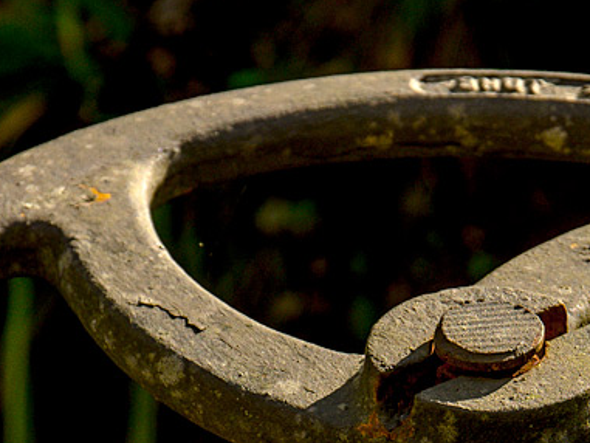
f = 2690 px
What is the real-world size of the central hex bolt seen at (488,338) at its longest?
31 millimeters
